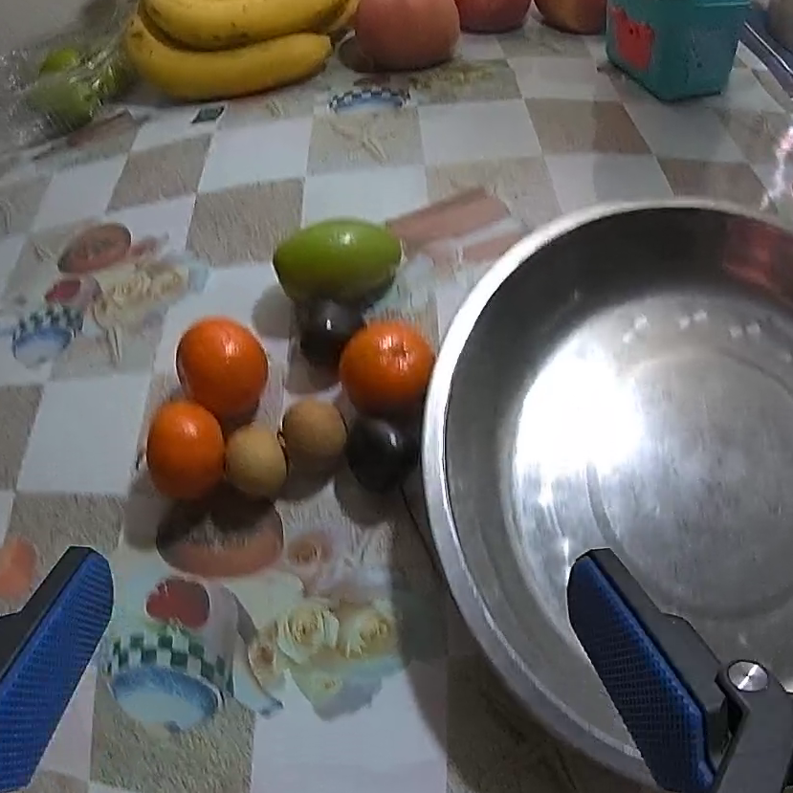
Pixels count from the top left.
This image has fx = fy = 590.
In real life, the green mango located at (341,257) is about 2.2 inches long.
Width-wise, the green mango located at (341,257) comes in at 1.4 inches.
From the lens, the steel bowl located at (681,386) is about 8.3 inches away.
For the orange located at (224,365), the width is 1.5 inches.
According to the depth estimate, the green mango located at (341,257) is 9.6 inches from the camera.
